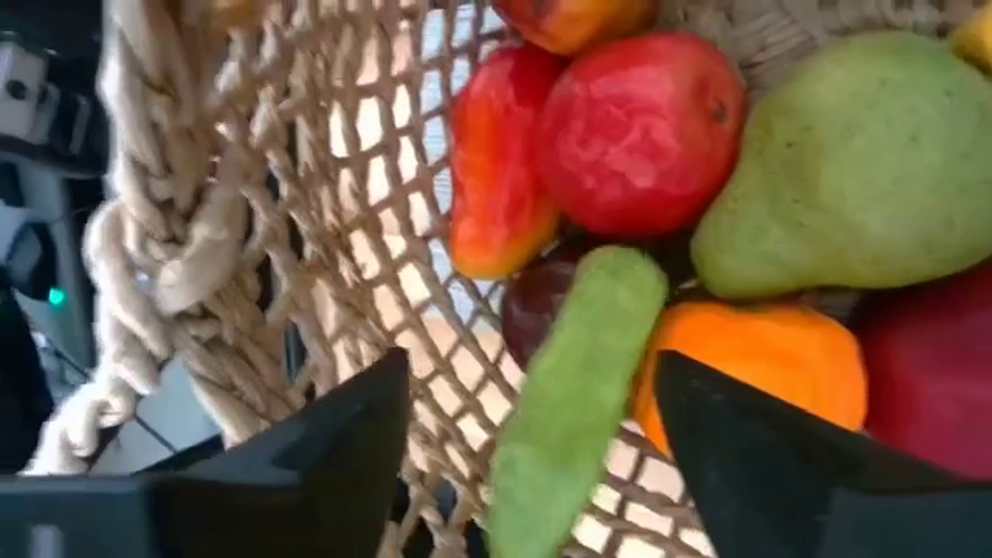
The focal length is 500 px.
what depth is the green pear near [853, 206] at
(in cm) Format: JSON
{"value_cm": 14.0}
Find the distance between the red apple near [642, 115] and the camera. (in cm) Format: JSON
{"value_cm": 17.1}
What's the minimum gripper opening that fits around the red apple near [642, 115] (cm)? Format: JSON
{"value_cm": 7.2}
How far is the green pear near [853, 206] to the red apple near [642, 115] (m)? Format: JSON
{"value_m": 0.069}
